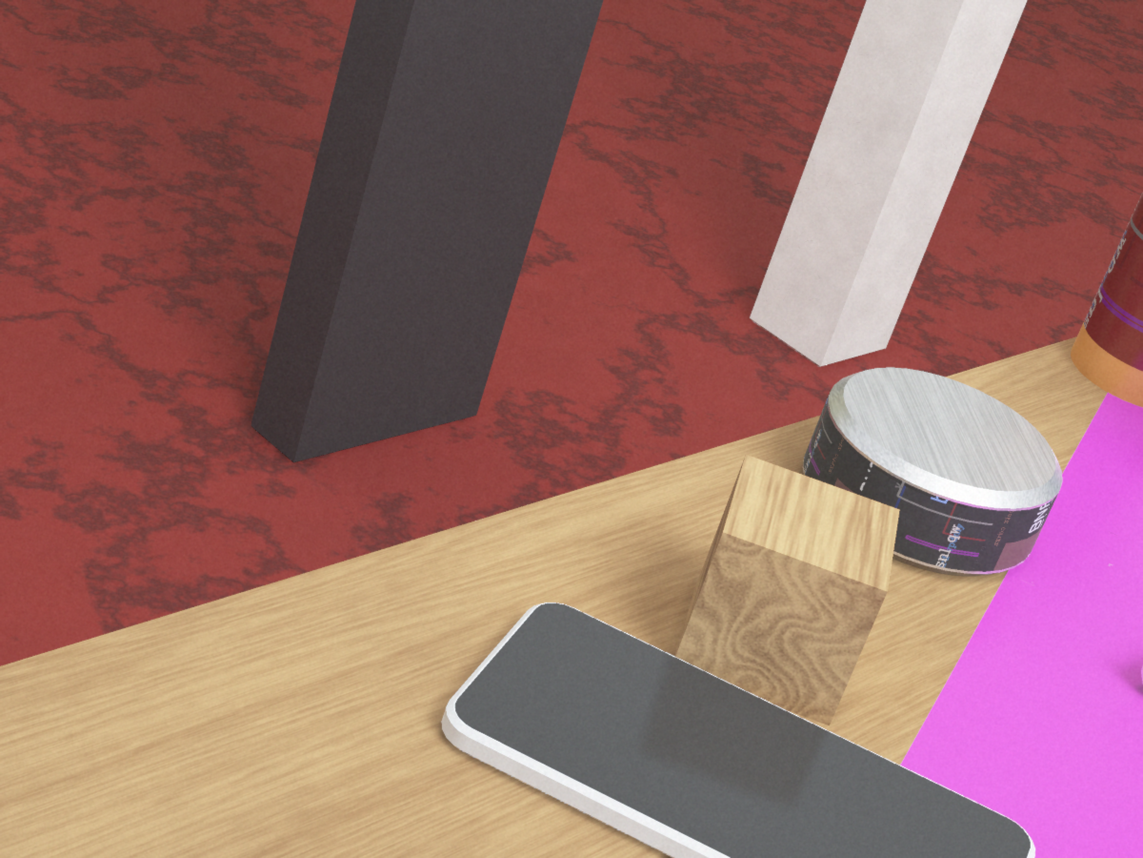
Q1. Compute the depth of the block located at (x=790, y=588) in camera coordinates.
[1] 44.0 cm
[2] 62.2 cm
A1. [2]

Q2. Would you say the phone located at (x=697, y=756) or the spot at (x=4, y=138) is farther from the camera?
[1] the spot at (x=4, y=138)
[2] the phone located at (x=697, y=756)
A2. [1]

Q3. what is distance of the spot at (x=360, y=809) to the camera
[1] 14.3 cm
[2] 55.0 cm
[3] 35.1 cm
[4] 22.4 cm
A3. [2]

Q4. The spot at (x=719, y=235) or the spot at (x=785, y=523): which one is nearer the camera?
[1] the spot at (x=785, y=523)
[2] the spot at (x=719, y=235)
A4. [1]

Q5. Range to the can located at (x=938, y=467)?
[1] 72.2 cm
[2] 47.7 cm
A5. [1]

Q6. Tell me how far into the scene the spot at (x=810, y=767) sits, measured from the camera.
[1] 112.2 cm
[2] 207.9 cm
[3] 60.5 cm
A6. [3]

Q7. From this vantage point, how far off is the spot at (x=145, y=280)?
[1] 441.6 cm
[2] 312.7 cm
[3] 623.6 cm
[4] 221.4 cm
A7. [4]

